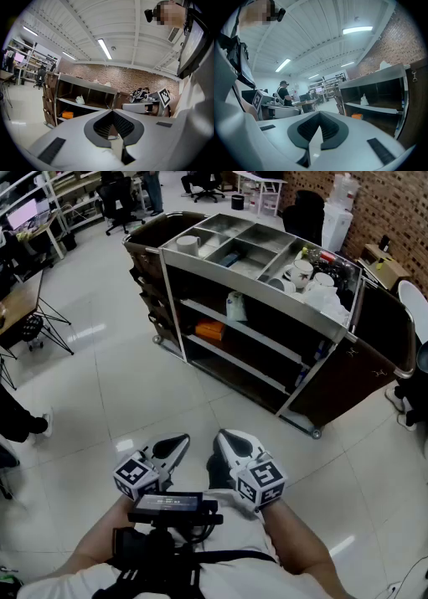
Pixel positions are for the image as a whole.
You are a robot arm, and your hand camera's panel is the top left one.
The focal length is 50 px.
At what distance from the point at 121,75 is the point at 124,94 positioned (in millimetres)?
2157

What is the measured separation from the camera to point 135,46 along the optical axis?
4.515 ft

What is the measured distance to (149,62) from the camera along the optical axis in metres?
2.066

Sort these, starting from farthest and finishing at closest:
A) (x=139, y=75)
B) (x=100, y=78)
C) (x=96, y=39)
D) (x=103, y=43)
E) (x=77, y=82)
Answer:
(x=100, y=78), (x=139, y=75), (x=96, y=39), (x=103, y=43), (x=77, y=82)

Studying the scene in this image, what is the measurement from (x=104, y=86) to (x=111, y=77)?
2.269 metres

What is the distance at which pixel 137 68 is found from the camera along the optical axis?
245.5cm

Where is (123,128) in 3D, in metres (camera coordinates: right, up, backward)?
(0.025, -0.077, -0.069)

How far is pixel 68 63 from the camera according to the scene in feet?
10.953

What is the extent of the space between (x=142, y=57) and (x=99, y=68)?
7.982 feet

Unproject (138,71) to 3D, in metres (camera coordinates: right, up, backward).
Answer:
(1.592, 0.694, -2.444)

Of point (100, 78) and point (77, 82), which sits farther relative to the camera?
point (100, 78)

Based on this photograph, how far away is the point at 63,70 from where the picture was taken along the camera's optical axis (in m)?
3.127

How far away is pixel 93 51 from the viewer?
8.272ft

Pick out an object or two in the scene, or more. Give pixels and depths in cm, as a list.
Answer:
- orange box (67, 114): 53.6 cm

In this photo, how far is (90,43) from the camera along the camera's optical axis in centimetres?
190.0

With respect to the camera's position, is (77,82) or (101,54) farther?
(101,54)

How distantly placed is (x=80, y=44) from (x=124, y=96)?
10.325ft

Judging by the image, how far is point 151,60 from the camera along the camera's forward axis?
1837 mm
